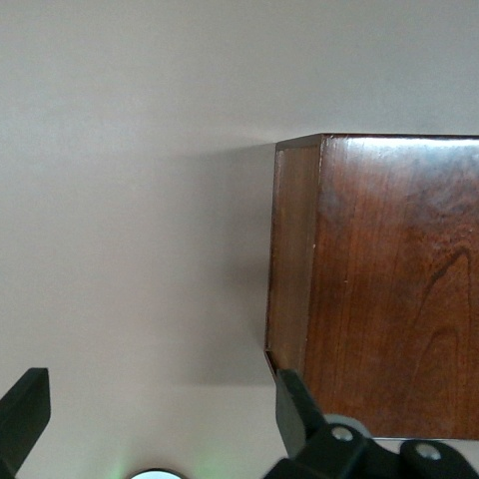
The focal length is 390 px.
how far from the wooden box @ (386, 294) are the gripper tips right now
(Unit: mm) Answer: Close to 331 millimeters.
